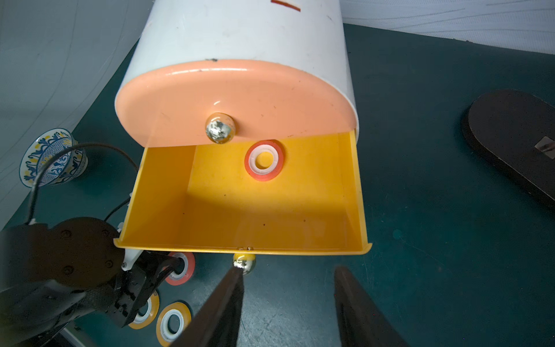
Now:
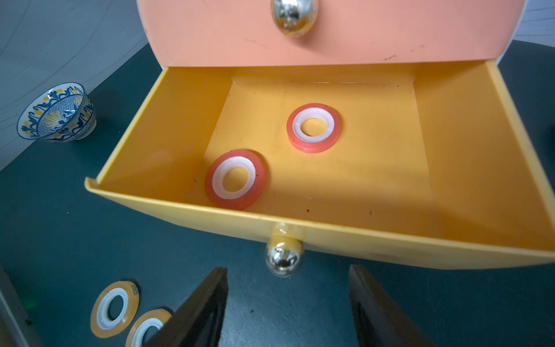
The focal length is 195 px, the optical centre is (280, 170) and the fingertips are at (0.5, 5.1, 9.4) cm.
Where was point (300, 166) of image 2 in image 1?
[257, 192]
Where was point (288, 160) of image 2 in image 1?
[248, 188]
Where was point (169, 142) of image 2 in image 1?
[158, 197]
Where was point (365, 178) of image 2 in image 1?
[301, 196]
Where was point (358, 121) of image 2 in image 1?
[296, 150]
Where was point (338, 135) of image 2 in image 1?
[282, 164]
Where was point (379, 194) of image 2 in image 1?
[309, 207]
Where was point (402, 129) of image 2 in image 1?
[324, 156]
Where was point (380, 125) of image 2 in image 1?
[309, 154]
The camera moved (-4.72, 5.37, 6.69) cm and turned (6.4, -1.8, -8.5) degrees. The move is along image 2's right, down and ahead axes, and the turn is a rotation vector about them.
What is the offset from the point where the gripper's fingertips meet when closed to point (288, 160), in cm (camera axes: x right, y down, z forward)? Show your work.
Match in image 1: (248, 188)
Lens distortion: small
Without the rotation = (248, 188) rotated by (-6.4, 1.8, 8.5) degrees = (250, 205)
Shift in y = 205 − 160 = 45 px
Pixels from centre = 205 − 170 = 35 px
Depth = (focal length × move down − pixels from centre × move ahead) ÷ shift = (195 × 5.37 − 35 × 6.69) ÷ 45 = (1047.15 − 234.15) ÷ 45 = 813 ÷ 45 = 18.1 cm
Right of the camera = (x − centre x) × depth ÷ focal length = (288 − 280) × 18.1 ÷ 195 = 0.7 cm
Down from the camera = (y − centre y) × depth ÷ focal length = (160 − 170) × 18.1 ÷ 195 = -0.9 cm
From the fingertips = (right, down, depth) − fingertips = (0.7, -0.9, 18.1) − (0.5, 5.1, 9.4) = (0.2, -6.0, 8.7) cm
Between the fingers? no
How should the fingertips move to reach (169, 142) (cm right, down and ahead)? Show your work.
Match in image 1: (158, 197)
Lens distortion: small, but non-square pixels can throw off triangulation
Depth ≈ 16.1 cm
Right of the camera ≈ -9.2 cm
Down from the camera ≈ -2.1 cm
From the fingertips = (right, down, depth) − fingertips = (-9.2, -2.1, 16.1) − (0.5, 5.1, 9.4) = (-9.7, -7.2, 6.7) cm
Between the fingers? no
